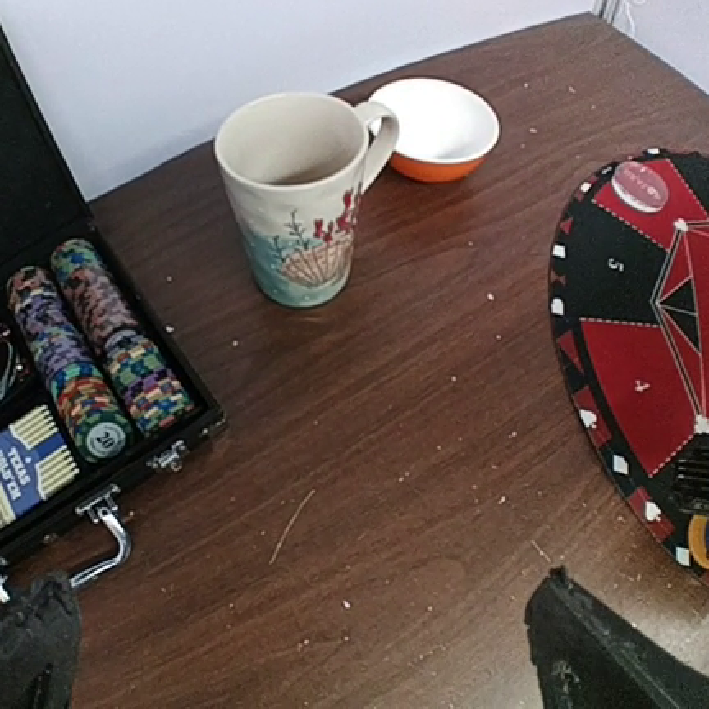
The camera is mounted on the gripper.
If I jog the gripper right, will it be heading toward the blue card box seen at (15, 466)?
No

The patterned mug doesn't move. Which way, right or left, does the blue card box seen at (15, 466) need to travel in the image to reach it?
Right

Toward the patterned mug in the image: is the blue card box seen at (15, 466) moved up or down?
Up

